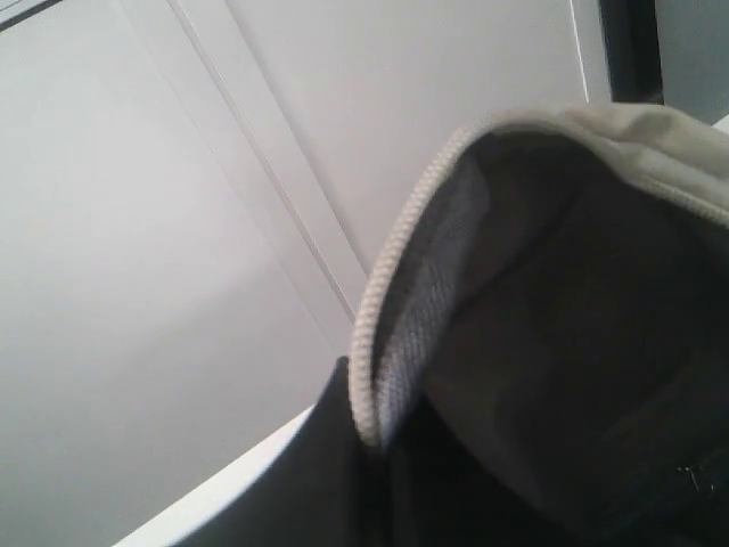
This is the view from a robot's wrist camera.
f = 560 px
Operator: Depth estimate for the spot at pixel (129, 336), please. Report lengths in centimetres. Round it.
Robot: I'd say 85 cm.
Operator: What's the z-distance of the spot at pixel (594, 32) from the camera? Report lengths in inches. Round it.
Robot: 44 in, roughly.
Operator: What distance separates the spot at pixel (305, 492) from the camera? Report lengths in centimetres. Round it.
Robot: It's 7 cm away.
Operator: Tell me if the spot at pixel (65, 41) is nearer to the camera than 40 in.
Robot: yes
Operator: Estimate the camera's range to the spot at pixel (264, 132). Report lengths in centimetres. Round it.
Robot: Depth: 83 cm.
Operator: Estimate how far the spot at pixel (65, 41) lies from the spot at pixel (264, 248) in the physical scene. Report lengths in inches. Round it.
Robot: 15 in or so.
